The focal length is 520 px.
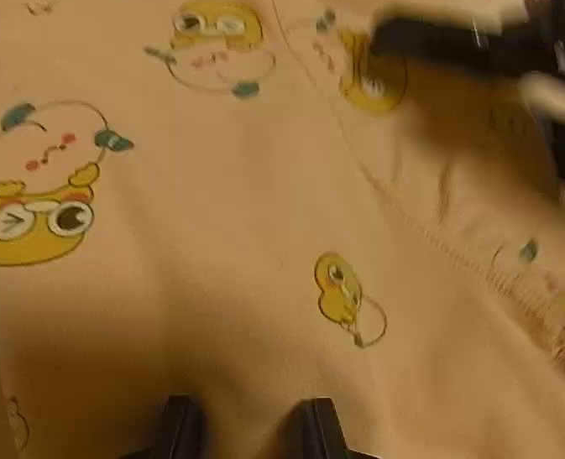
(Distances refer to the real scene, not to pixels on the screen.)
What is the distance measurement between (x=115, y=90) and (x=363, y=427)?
0.387ft

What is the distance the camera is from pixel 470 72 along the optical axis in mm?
154

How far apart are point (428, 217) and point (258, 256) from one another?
0.059m

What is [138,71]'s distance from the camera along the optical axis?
0.155m

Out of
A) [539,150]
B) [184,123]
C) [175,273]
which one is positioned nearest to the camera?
[175,273]

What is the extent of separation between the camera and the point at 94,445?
10.4cm

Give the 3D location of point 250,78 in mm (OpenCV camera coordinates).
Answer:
(-10, -51, 169)

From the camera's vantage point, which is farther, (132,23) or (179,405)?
(132,23)

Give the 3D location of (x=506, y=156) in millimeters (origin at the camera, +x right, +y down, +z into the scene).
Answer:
(80, -28, 173)

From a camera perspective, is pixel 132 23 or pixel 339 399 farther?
pixel 132 23

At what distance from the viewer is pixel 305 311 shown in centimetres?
12.7

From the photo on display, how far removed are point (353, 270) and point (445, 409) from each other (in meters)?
0.047

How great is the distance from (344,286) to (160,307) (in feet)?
0.160

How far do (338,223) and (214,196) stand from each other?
0.036 meters

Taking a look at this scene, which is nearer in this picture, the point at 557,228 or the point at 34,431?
the point at 34,431

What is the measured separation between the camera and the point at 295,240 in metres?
0.139

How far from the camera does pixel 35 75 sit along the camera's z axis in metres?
0.140

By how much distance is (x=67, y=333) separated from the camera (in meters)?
0.112

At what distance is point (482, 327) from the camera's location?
0.142m

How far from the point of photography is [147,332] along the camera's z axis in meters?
0.116

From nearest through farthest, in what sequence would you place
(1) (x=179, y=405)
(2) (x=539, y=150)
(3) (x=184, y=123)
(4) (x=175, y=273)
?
(1) (x=179, y=405) → (4) (x=175, y=273) → (3) (x=184, y=123) → (2) (x=539, y=150)

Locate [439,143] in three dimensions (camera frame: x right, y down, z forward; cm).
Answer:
(5.5, -3.1, 17.4)

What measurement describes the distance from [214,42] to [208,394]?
121 millimetres
